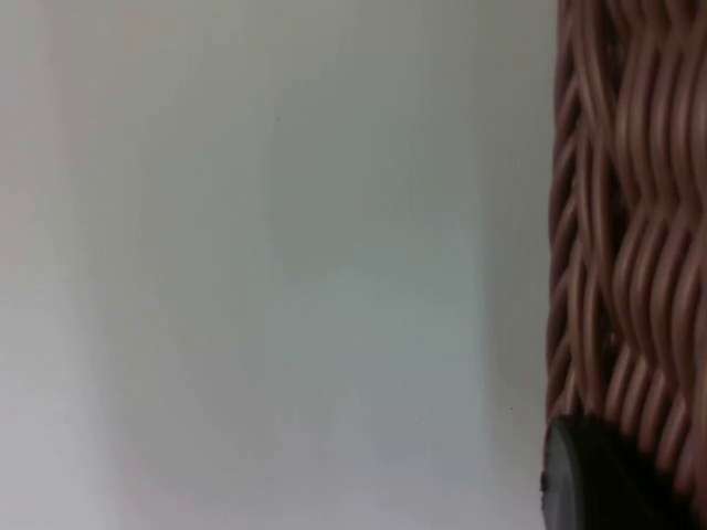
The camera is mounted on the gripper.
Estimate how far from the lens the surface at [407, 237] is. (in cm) about 24.5 cm
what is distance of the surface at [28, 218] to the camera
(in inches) about 7.9 in
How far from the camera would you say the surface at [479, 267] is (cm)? about 25.7 cm
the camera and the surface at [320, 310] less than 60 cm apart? yes
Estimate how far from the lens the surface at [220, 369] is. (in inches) about 9.0 in
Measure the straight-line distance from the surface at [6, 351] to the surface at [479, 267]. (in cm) about 16.3 cm
